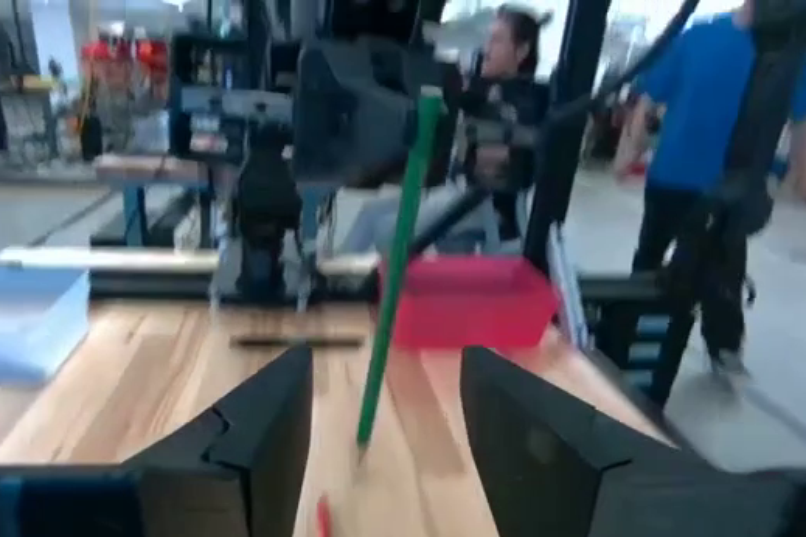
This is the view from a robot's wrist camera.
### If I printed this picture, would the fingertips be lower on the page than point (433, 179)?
Yes.

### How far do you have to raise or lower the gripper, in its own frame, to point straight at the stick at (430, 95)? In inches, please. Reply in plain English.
The up/down move of the end effector in its own frame that lines it up with the stick at (430, 95) is 2.3 in up.

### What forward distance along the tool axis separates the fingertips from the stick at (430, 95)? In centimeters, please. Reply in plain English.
The fingertips would draw even with the stick at (430, 95) after a forward move of 13.8 cm.

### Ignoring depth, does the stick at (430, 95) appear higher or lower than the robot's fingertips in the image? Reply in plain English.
The stick at (430, 95) is higher in the image.

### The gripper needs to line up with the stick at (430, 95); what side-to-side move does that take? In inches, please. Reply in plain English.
The lateral shift required before the jaws line up with the stick at (430, 95) is 1.0 in to the right.

